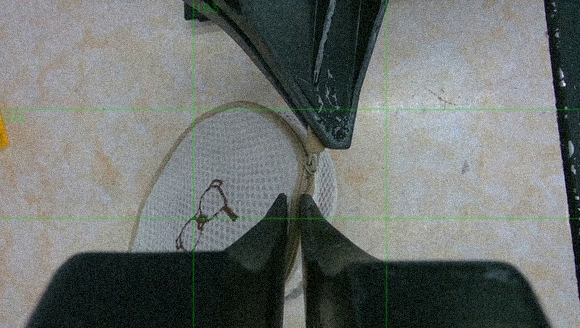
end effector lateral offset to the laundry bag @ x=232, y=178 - left: 0.040 m
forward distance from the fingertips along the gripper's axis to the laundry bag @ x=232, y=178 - 0.034 m
